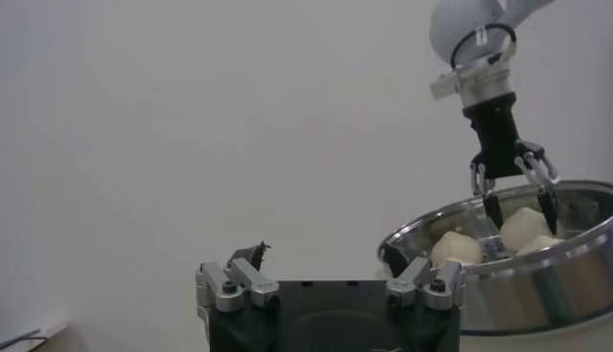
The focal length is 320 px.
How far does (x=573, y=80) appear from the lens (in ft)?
2.396

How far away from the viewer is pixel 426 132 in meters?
0.707

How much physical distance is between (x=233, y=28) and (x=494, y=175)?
0.588 meters

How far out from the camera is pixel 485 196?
0.462 metres

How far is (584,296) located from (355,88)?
0.535 meters

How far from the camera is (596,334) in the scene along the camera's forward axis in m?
0.290

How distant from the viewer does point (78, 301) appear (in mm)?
677

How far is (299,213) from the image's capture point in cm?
69.8

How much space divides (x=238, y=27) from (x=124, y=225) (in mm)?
498

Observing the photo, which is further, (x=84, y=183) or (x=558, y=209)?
(x=84, y=183)

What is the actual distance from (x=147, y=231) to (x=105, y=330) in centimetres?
23.8

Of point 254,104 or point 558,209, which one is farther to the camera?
point 254,104

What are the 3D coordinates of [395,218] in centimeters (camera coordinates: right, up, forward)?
(19.5, -9.2, 70.5)

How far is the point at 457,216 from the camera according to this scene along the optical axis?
0.535 metres

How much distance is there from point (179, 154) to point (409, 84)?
1.745 feet

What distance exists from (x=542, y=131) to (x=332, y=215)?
1.724ft

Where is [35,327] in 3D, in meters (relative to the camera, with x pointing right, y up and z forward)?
(-0.589, -0.325, 0.675)

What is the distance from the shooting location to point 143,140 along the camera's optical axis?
677 millimetres

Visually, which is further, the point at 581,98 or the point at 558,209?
the point at 581,98

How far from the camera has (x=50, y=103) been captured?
0.662 meters

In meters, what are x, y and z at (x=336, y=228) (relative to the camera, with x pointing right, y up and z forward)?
(0.063, -0.113, 0.701)
